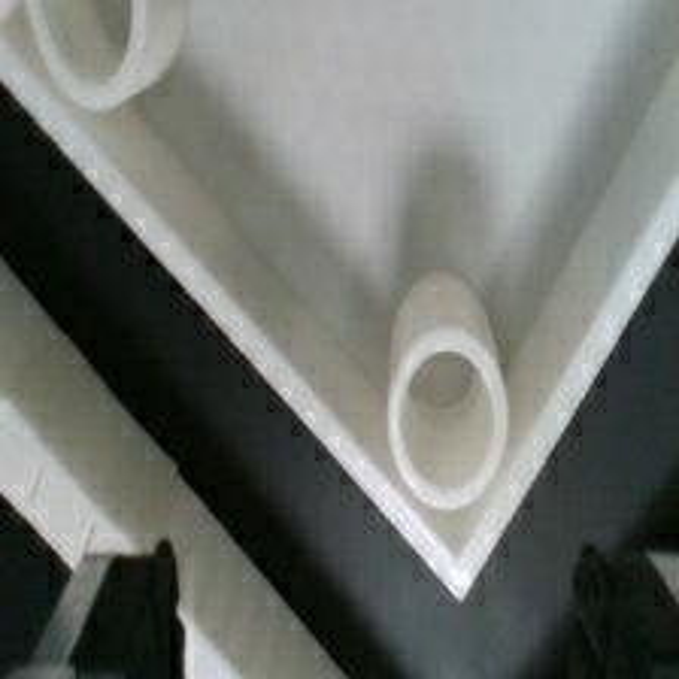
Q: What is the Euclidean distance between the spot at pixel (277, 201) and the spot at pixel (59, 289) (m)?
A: about 0.084 m
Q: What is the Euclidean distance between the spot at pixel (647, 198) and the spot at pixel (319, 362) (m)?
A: about 0.094 m
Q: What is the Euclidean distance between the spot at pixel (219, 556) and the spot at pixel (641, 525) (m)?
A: about 0.146 m
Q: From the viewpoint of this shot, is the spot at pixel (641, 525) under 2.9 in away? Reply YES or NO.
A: NO
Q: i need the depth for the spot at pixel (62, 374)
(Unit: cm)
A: about 16.8 cm
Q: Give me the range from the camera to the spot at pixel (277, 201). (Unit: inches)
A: about 6.1 in
